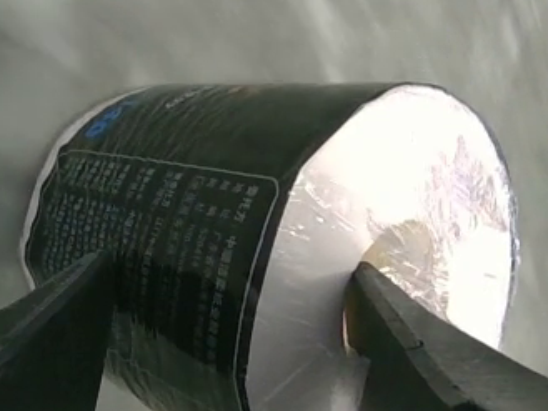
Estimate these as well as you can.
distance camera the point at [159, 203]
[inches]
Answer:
Close to 5.4 inches.
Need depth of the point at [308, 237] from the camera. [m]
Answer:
Maybe 0.115 metres.
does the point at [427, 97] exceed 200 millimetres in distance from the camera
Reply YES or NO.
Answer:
NO
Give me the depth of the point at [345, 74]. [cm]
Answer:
28.1 centimetres from the camera.
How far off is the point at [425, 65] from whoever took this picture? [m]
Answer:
Estimated at 0.317 metres.
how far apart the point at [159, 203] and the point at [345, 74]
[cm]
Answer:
Just about 16.4 centimetres.
